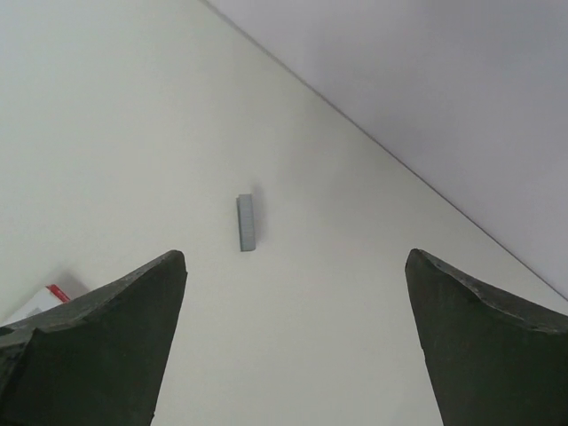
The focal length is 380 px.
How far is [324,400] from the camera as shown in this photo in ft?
0.806

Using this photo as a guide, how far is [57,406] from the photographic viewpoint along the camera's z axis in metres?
0.071

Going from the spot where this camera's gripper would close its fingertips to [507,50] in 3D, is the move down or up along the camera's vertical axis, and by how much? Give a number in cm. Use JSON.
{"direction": "up", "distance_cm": 9.1}

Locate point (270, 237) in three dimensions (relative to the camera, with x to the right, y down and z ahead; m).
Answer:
(-0.009, 0.016, 0.256)

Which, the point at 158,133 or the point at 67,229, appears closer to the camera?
the point at 67,229

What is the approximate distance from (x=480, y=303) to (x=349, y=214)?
0.611 ft

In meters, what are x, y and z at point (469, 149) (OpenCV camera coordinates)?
(0.117, -0.040, 0.234)

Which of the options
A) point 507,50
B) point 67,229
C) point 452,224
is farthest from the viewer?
point 452,224

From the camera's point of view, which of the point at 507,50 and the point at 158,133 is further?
the point at 158,133

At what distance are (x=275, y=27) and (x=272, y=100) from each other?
0.159 ft

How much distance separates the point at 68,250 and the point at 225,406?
0.130 m

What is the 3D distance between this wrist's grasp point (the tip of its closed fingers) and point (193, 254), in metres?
0.111

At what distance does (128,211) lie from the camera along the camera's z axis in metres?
0.236

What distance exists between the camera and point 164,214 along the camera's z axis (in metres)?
0.241

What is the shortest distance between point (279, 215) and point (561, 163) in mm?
168

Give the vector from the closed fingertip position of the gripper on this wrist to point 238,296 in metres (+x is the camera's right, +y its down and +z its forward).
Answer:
(-0.033, 0.036, 0.094)

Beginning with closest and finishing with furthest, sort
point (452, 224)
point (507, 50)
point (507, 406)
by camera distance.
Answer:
point (507, 406) < point (507, 50) < point (452, 224)

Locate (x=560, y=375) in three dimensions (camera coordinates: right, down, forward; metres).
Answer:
(0.046, 0.027, 0.060)

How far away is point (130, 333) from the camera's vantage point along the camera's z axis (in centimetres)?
10.0

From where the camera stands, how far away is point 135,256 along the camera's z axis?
0.233 metres

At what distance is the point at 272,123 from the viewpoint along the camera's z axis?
27.1cm

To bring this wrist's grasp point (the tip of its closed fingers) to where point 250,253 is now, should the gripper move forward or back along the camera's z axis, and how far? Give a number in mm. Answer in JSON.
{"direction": "forward", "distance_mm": 101}

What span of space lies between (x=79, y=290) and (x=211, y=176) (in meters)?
0.103

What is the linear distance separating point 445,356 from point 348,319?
0.511 feet

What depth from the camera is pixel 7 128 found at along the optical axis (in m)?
0.227

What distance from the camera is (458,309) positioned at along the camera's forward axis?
0.099 metres

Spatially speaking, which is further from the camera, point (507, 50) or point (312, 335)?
point (312, 335)
